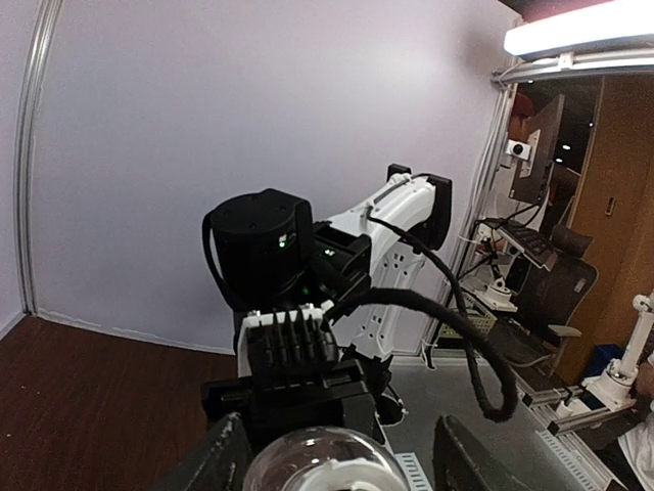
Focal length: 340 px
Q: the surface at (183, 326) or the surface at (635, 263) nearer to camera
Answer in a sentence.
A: In the comparison between the surface at (183, 326) and the surface at (635, 263), the closer to the camera is the surface at (183, 326).
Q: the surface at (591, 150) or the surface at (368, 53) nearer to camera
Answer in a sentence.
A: In the comparison between the surface at (591, 150) and the surface at (368, 53), the closer to the camera is the surface at (368, 53).
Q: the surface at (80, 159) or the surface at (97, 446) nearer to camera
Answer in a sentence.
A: In the comparison between the surface at (80, 159) and the surface at (97, 446), the closer to the camera is the surface at (97, 446).
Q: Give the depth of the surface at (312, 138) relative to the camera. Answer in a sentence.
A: The distance from the camera to the surface at (312, 138) comes out to 65.0 cm.
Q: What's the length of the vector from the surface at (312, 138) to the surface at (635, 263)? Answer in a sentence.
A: The distance separating the surface at (312, 138) and the surface at (635, 263) is roughly 257.5 cm.
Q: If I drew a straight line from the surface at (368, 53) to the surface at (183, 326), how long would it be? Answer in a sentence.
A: The distance separating the surface at (368, 53) and the surface at (183, 326) is roughly 70.9 cm.
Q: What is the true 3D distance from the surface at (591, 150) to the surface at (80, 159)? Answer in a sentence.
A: From the surface at (591, 150) to the surface at (80, 159) it is 329.6 cm.
